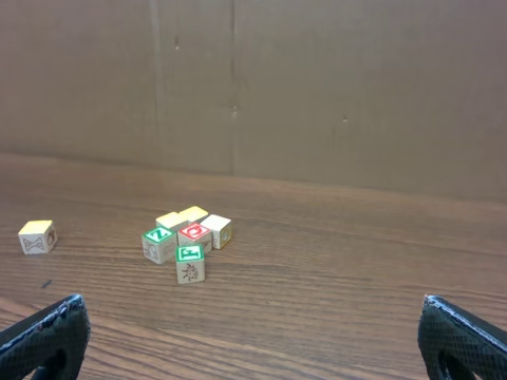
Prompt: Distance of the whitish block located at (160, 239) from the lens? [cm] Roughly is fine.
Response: Estimated at 40 centimetres.

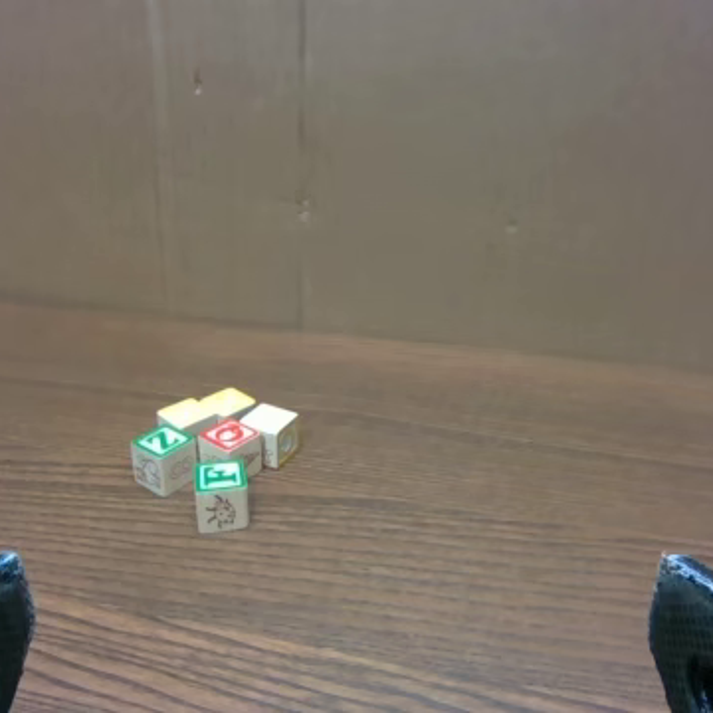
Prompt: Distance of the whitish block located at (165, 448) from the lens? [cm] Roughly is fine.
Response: Estimated at 41 centimetres.

